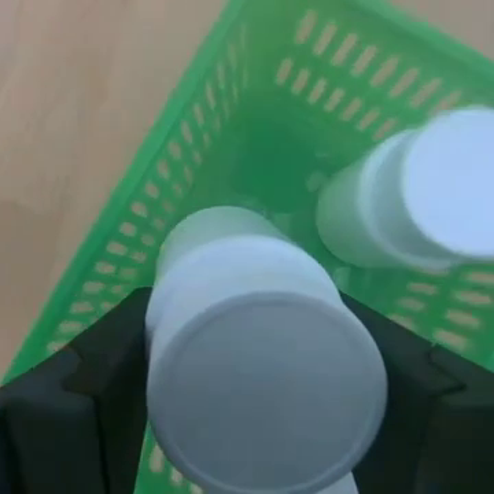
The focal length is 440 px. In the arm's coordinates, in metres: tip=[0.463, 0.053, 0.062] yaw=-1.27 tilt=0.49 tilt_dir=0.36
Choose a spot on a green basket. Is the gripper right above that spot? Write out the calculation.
Green basket: pixel (319, 74)
Spot straight below the gripper: (228, 321)
Offset right in the image ≈ 0.035 m
Offset up in the image ≈ 0.083 m
Image right, in the arm's axes = (cos(yaw), sin(yaw)) = (cos(-1.27), sin(-1.27)) = (0.296, -0.955)
Image up, in the arm's axes = (-sin(yaw), cos(yaw)) = (0.955, 0.296)
Move = offset right × image right + offset up × image up = 0.035 × (0.296, -0.955) + 0.083 × (0.955, 0.296) = (0.090, -0.009) m
New position = tip + move = (0.463, 0.053) + (0.090, -0.009) = (0.553, 0.044) m
Distance to move = √(0.090² + (-0.009)²) = 0.090 m
Lined up (within 0.02 m)? 0.090 ≥ 0.02, so no
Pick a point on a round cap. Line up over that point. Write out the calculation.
Round cap: pixel (266, 389)
Spot straight below the gripper: (228, 321)
Offset right in the image ≈ 0.003 m
Offset up in the image ≈ -0.009 m
Image right, in the arm's axes = (cos(yaw), sin(yaw)) = (cos(-1.27), sin(-1.27)) = (0.296, -0.955)
Image up, in the arm's axes = (-sin(yaw), cos(yaw)) = (0.955, 0.296)
Move = offset right × image right + offset up × image up = 0.003 × (0.296, -0.955) + (-0.009) × (0.955, 0.296) = (-0.008, -0.006) m
New position = tip + move = (0.463, 0.053) + (-0.008, -0.006) = (0.455, 0.047) m
Distance to move = √((-0.008)² + (-0.006)²) = 0.010 m
Already lined up (within 0.02 m)? 0.010 < 0.02, so yes
